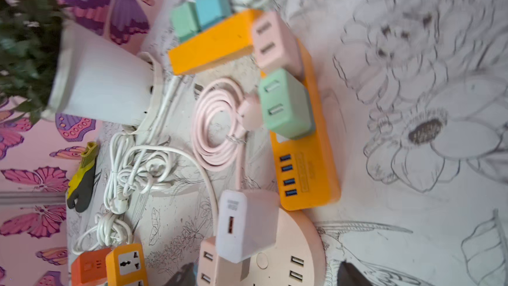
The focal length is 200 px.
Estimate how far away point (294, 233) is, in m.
0.18
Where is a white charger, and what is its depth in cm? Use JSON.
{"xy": [248, 209], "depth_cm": 15.3}
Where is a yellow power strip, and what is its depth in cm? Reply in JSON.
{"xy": [126, 271], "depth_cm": 34.6}
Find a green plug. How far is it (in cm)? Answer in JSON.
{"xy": [283, 94], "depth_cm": 14.2}
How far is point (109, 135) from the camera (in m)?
0.54
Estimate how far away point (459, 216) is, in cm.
14.0
